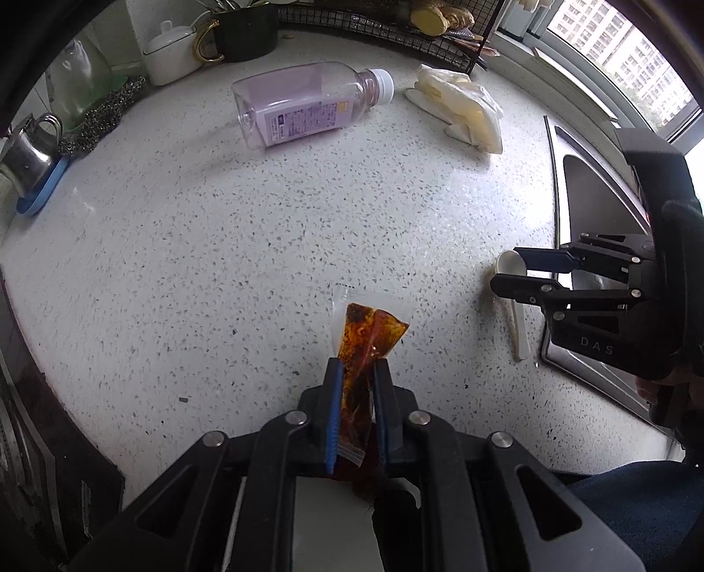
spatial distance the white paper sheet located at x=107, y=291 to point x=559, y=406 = Not in frame.
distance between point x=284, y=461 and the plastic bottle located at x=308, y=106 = 209 millimetres.
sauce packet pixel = x=372, y=335
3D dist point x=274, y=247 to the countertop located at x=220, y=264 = 39 millimetres.
